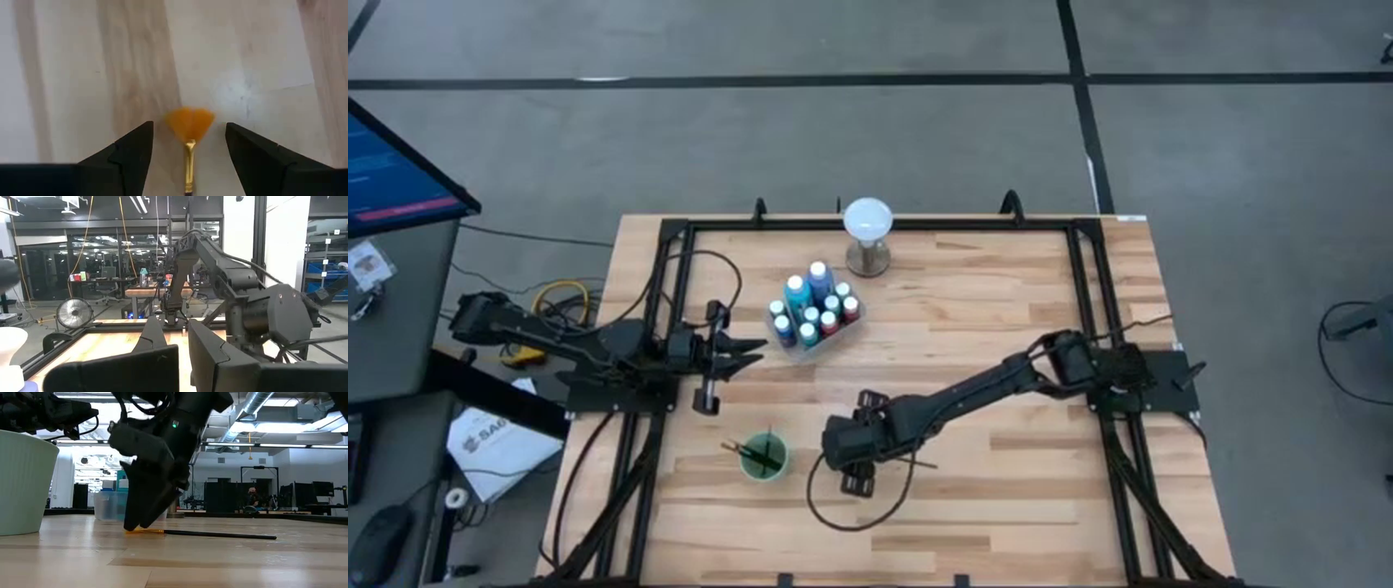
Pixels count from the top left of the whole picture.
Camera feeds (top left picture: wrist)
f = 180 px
how far away is the orange-tipped brush located at column 189, row 124 from the camera in this shot
0.107m
lateral/vertical alignment correction for the orange-tipped brush located at column 189, row 124
0.001m left / 0.003m up
